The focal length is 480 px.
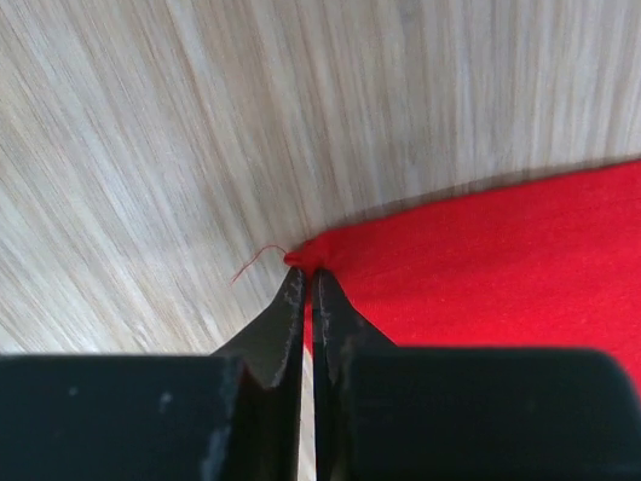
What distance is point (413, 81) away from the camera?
0.119 meters

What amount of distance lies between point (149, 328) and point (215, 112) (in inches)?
3.11

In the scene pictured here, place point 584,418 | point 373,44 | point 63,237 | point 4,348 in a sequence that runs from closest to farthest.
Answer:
1. point 584,418
2. point 373,44
3. point 63,237
4. point 4,348

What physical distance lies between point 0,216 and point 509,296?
165 millimetres

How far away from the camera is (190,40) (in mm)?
107

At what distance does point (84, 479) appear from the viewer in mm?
29

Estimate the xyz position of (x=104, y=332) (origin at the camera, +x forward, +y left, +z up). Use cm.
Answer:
(15.7, 7.1, -3.0)

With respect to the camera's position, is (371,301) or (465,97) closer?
(465,97)

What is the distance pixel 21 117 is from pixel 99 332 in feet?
0.244

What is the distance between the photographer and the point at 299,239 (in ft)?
0.474

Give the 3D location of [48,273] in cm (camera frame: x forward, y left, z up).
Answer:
(14.0, 8.0, -1.0)

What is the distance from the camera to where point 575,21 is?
0.115 metres

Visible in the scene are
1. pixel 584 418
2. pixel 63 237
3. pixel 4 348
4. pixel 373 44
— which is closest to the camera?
pixel 584 418

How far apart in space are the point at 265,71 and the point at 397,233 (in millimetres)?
64

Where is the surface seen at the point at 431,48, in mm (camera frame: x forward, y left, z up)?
(115, -27, 47)

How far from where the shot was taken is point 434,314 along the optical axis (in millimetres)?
173

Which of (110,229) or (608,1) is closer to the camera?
(608,1)

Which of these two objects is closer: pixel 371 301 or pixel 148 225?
pixel 148 225

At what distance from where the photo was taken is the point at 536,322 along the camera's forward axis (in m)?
0.183

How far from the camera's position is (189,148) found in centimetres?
12.2

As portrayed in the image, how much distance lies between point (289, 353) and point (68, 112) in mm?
80

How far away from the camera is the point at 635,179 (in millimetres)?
146
